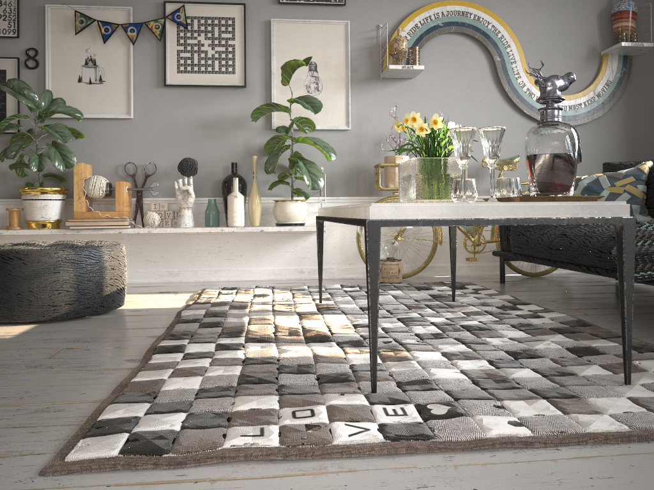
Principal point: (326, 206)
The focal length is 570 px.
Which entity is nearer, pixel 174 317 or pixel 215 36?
pixel 174 317

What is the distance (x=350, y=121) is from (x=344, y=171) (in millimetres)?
377

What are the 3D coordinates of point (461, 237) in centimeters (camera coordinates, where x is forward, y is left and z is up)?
(426, -101, -24)

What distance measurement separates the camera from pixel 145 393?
1.46 meters

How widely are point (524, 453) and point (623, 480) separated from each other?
0.60 feet

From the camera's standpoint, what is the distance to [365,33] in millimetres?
4200

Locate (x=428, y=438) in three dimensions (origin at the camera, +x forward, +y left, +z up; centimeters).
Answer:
(116, -21, -48)

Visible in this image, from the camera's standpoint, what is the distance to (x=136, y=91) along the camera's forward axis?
402cm

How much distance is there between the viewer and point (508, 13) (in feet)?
14.2

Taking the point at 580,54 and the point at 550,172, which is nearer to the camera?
the point at 550,172

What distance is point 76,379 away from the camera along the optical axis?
167cm

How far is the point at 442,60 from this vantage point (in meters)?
4.26

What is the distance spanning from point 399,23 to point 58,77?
2.48 metres

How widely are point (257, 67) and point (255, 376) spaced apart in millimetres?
2955

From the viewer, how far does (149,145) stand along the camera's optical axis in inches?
158

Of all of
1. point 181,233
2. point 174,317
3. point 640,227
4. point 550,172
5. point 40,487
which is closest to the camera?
point 40,487

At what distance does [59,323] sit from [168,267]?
4.94 feet

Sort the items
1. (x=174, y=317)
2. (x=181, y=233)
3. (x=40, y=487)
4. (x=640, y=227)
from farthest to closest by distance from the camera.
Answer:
(x=181, y=233)
(x=174, y=317)
(x=640, y=227)
(x=40, y=487)

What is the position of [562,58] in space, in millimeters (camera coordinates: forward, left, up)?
(4365, -1823, 1145)

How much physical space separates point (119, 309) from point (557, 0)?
385 centimetres

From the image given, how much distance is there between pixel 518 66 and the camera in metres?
4.29

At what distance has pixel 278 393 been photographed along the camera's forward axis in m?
1.46
